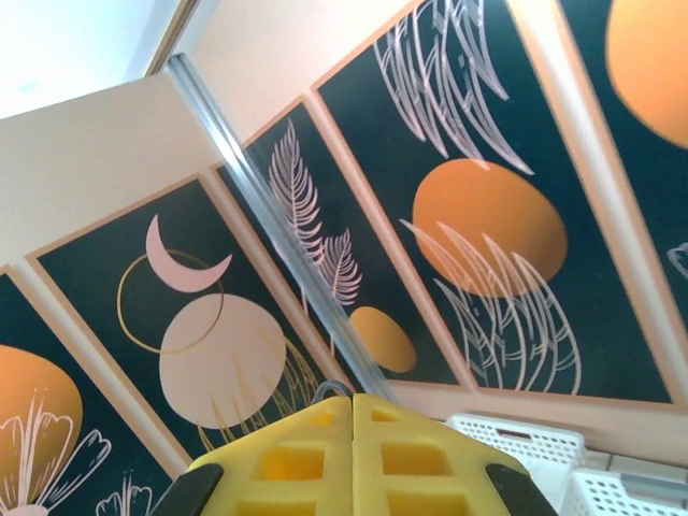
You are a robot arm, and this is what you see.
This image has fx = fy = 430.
**Work out how far pixel 547,362 is from the camera's viewpoint. No need to be exact. Use a full sentence.**
The depth of pixel 547,362 is 26 inches.

**Depth-wise, pixel 519,46 or pixel 168,170: which comes first? Use a full sentence.**
Comparing how far pixel 519,46 and pixel 168,170 are from the camera, the nearer is pixel 519,46.

**Is pixel 484,348 nearer the camera than pixel 227,184, or is it the reverse? Use a full sentence.**
Looking at pixel 484,348 and pixel 227,184, what sits nearer the lens is pixel 484,348.

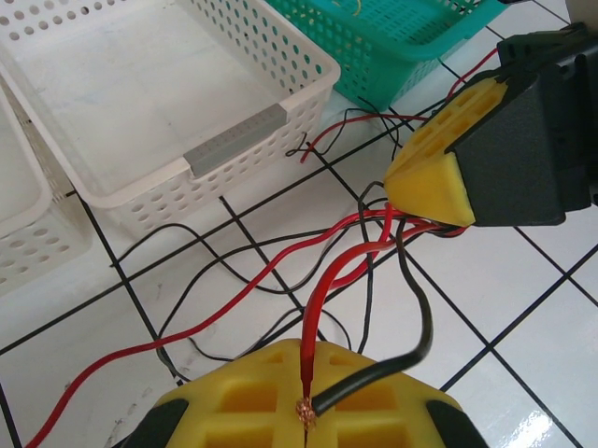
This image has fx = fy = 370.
**Work out how far pixel 457,222 is from the camera's viewpoint. No need to be exact. Use a full sentence.**
The depth of pixel 457,222 is 6 inches.

**Depth-wise, pixel 51,413 or pixel 308,389: which comes first? Use a full sentence.**
Comparing how far pixel 51,413 and pixel 308,389 are from the camera, the nearer is pixel 308,389.

**Is pixel 465,201 nearer the camera than pixel 476,296, or is it the reverse? Use a full sentence.**
Looking at pixel 465,201 and pixel 476,296, what sits nearer the lens is pixel 465,201.

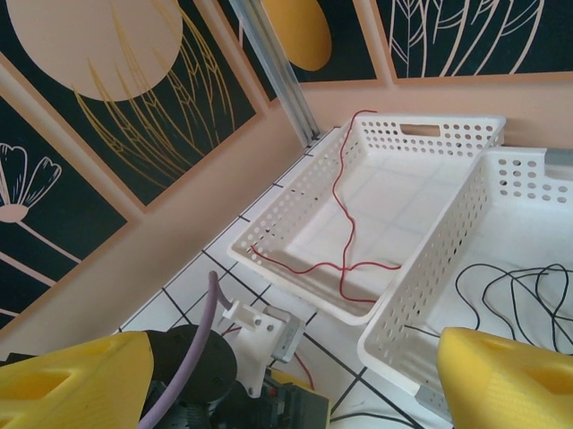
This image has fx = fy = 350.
**Work out how far pixel 246,25 is from the camera's viewpoint. No need to be exact. Use a full sentence.**
The depth of pixel 246,25 is 28 inches.

**Depth-wise, pixel 153,92 or pixel 509,281: which comes first? Use a full sentence.**
Comparing how far pixel 153,92 and pixel 509,281 are from the camera, the nearer is pixel 509,281.

**Is pixel 549,185 nearer the camera than pixel 282,339, or is it the reverse? Use a full sentence.**
Looking at pixel 549,185 and pixel 282,339, what sits nearer the lens is pixel 282,339.

